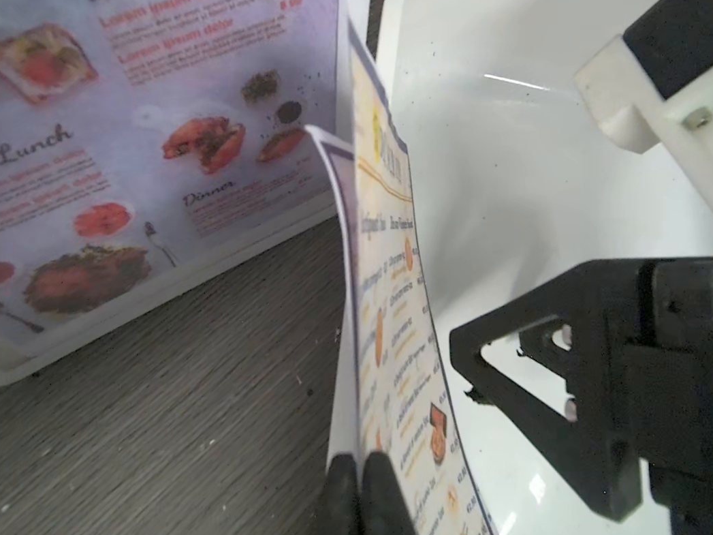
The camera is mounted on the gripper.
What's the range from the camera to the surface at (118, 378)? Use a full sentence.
The scene depth at the surface at (118, 378) is 19.9 centimetres.
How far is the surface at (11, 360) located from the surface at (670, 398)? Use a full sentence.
The Euclidean distance from the surface at (11, 360) to the surface at (670, 398) measures 21.5 centimetres.
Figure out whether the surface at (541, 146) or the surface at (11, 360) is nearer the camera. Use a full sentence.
Between the surface at (11, 360) and the surface at (541, 146), the lens is nearest to the surface at (11, 360).
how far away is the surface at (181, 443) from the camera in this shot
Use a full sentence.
The surface at (181, 443) sits 20.0 centimetres from the camera.
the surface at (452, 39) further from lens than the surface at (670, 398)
Yes.
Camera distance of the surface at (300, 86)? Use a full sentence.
The distance between the lens and the surface at (300, 86) is 14.5 centimetres.
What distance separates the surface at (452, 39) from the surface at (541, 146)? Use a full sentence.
The distance separating the surface at (452, 39) and the surface at (541, 146) is roughly 7.6 centimetres.
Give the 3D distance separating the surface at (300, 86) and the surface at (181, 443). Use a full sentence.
Between the surface at (300, 86) and the surface at (181, 443), the distance is 14.7 centimetres.
